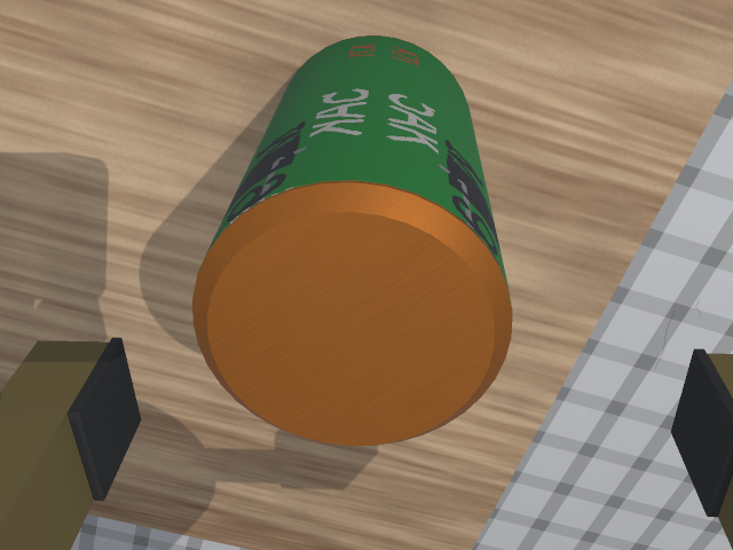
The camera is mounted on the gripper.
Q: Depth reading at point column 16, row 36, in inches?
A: Roughly 9 inches
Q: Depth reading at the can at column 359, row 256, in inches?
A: Roughly 5 inches
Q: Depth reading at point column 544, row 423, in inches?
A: Roughly 12 inches
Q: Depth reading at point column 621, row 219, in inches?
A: Roughly 10 inches
